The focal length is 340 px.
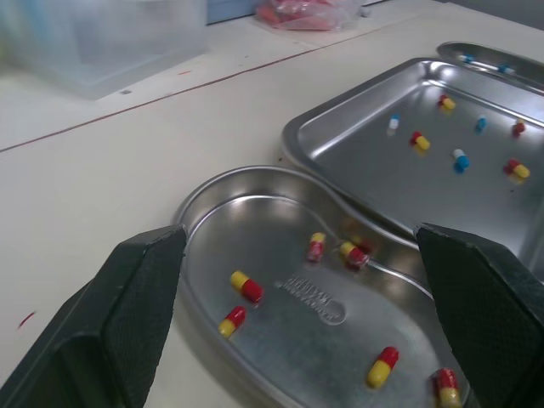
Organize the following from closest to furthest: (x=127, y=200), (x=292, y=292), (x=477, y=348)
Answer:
(x=477, y=348)
(x=292, y=292)
(x=127, y=200)

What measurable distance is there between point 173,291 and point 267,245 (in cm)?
11.1

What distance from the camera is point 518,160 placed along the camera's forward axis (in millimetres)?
296

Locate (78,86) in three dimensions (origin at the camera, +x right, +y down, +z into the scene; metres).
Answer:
(-0.168, -0.103, 0.285)

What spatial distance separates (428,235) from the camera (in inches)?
3.65

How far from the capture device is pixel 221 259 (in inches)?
7.26

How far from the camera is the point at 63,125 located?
0.259m

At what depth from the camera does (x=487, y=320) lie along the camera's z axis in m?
0.068

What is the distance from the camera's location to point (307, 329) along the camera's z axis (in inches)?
6.41

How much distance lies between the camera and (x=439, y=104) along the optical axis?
1.188 ft

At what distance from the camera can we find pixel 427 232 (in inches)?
3.69

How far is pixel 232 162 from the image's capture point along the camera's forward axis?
244 mm

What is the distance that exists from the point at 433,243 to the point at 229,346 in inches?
3.42

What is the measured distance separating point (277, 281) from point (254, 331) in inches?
1.24

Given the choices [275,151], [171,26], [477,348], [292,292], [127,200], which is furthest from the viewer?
[171,26]

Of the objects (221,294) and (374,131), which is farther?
(374,131)

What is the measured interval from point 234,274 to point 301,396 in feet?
0.219

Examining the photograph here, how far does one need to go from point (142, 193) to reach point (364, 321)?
0.152m

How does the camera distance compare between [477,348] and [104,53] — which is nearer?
[477,348]

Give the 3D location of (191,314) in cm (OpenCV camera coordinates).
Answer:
(-3.5, 4.7, 14.3)

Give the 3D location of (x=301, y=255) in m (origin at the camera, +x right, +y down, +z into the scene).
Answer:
(0.016, 0.029, 0.195)

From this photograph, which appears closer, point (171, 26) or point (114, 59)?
point (114, 59)

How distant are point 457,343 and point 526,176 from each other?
26.7cm
